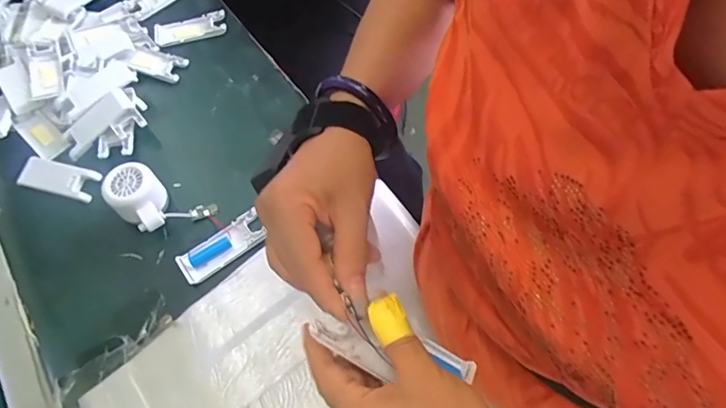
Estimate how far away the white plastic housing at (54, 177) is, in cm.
61.8
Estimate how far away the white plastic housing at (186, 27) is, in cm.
73.4
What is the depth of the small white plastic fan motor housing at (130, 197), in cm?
56.2
